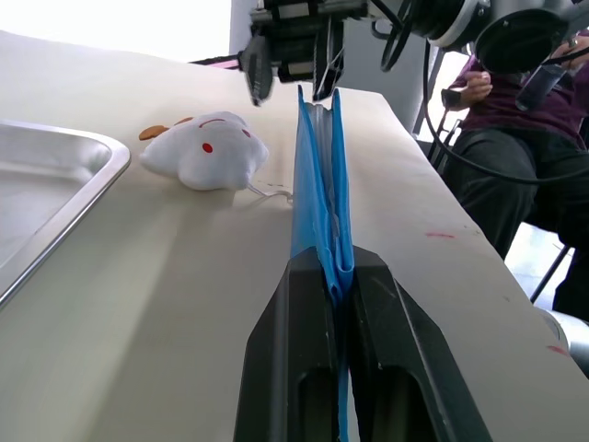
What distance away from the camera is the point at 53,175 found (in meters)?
0.25

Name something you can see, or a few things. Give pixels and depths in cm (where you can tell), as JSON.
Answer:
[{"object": "blue fabric", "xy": [317, 175], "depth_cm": 10.4}, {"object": "seated person", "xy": [515, 101]}]

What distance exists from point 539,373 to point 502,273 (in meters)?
0.07

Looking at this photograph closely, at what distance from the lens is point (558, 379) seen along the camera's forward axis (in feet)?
0.51

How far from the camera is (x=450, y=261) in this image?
22.3cm

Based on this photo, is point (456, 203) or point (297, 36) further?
point (456, 203)

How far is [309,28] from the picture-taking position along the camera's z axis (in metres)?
0.23

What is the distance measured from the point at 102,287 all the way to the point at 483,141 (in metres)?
1.00

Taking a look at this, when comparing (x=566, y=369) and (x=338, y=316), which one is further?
(x=566, y=369)

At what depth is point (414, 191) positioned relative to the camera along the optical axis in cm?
30.5

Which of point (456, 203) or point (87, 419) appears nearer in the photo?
point (87, 419)

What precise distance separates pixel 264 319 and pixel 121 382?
0.299 feet

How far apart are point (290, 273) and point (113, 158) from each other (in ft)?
0.65

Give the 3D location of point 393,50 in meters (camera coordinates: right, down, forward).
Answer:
(0.073, -0.128, 0.269)

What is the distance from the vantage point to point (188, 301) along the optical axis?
0.17 meters

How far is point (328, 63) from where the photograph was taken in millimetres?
207

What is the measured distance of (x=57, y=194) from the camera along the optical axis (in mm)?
232

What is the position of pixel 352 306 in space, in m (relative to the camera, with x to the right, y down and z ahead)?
(0.011, 0.016, 0.070)
